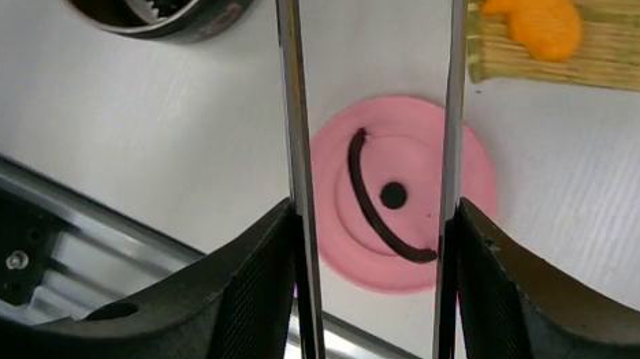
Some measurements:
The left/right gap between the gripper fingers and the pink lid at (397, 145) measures 1.0 cm right.
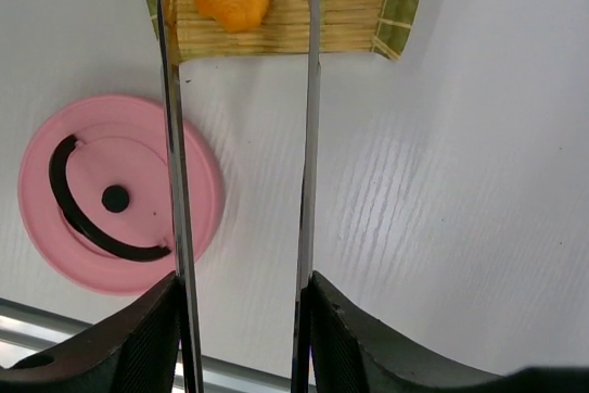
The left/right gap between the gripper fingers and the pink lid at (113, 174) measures 8.0 cm left.
